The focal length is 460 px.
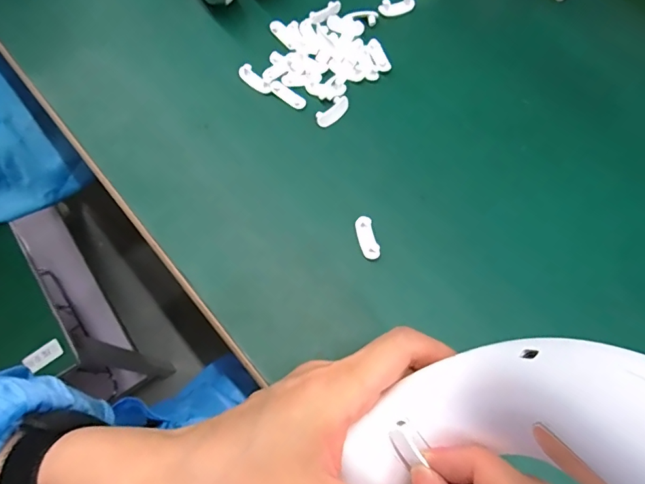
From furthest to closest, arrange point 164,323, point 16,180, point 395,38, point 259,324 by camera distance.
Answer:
point 164,323 > point 16,180 > point 395,38 > point 259,324

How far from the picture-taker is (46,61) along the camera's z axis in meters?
0.339

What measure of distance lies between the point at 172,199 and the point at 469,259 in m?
0.188

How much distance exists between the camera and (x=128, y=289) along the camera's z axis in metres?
1.046

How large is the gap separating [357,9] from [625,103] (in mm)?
200

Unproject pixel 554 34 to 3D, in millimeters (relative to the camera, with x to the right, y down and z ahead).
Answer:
(171, -153, 340)

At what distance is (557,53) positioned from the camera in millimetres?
333

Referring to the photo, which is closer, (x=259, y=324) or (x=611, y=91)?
(x=259, y=324)

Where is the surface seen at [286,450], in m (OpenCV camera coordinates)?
(-0.013, 0.077, 0.169)

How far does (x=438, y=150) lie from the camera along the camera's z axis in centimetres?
30.5

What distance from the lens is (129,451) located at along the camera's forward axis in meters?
0.189

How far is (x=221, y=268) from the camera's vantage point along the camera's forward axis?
28.1 centimetres

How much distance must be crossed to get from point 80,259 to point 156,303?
180 millimetres

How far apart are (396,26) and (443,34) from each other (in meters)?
0.035

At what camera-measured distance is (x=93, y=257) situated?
1.073 m

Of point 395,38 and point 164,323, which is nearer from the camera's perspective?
point 395,38

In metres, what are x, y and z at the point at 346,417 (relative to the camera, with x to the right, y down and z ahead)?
(0.009, 0.067, 0.177)

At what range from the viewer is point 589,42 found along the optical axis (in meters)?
0.341

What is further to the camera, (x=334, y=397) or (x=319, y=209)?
(x=319, y=209)

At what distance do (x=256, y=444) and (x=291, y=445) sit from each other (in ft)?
0.045

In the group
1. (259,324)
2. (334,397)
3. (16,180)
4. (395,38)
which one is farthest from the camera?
(16,180)

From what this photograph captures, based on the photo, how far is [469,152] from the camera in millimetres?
303

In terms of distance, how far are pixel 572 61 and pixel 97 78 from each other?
0.341 m
